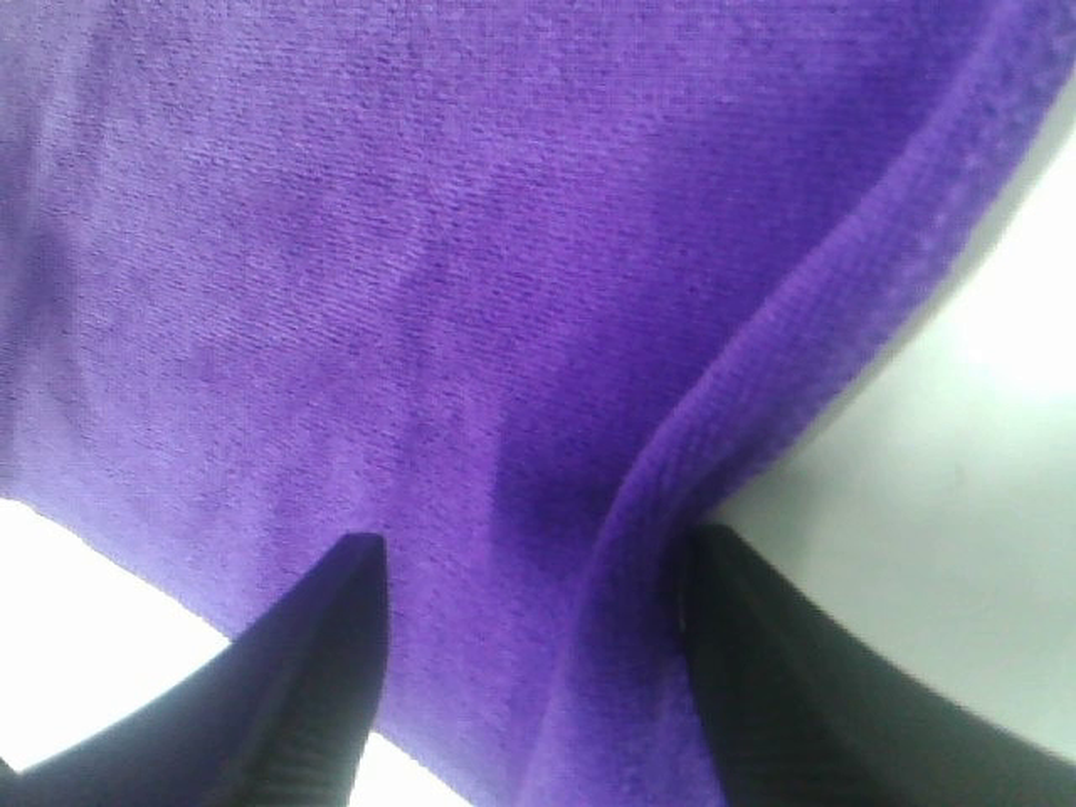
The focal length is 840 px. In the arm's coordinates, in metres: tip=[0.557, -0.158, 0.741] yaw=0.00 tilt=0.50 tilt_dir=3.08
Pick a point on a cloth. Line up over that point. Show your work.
Cloth: at (479, 284)
Spot straight below the gripper: (581, 547)
Error right in the picture ≈ -0.022 m
Error up in the picture ≈ 0.039 m
Picture right, in the arm's axes = (cos(yaw), sin(yaw)) = (cos(0.00), sin(0.00)) = (1.000, 0.000)
Picture up, in the arm's axes = (-sin(yaw), cos(yaw)) = (0.000, 1.000)
Move = error right × picture right + error up × picture up = -0.022 × (1.000, 0.000) + 0.039 × (0.000, 1.000) = (-0.022, 0.039) m
Target = tip + move = (0.557, -0.158) + (-0.022, 0.039) = (0.535, -0.119) m
Distance to move = √((-0.022)² + 0.039²) = 0.045 m
Lined up to begin with (within 0.02 m)? 0.045 ≥ 0.02, so no
